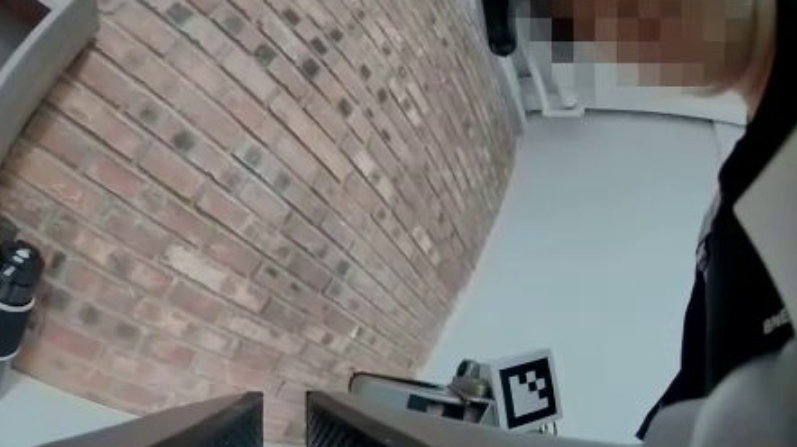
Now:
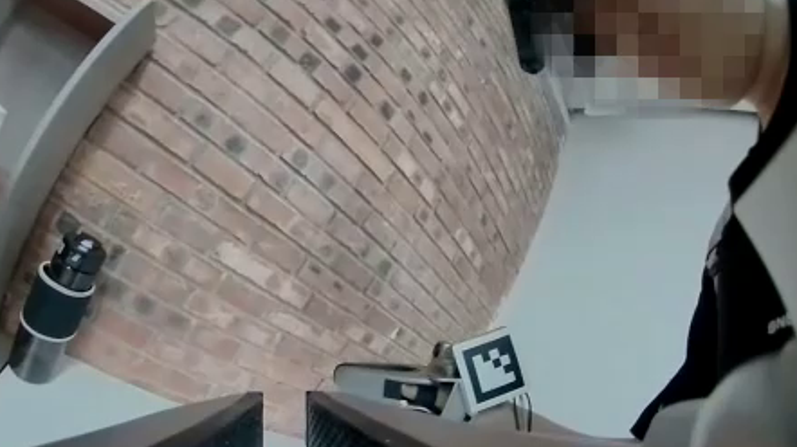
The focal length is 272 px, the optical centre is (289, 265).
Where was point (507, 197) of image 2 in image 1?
[464, 195]
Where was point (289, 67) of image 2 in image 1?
[243, 59]
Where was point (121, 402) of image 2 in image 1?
[78, 417]
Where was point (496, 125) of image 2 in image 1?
[455, 124]
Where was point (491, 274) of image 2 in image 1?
[448, 271]
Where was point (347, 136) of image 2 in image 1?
[303, 132]
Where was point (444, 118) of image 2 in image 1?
[403, 116]
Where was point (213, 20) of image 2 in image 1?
[163, 8]
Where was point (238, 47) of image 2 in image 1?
[189, 37]
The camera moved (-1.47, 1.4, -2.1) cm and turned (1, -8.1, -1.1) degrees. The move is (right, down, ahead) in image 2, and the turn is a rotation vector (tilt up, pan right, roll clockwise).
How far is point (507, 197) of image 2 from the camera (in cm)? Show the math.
In image 1: (464, 195)
Lens distortion: too large to triangulate
Depth by eye ≈ 82.6 cm
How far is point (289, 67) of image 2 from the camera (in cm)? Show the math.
In image 1: (243, 59)
Lens distortion: too large to triangulate
Depth by eye ≈ 47.0 cm
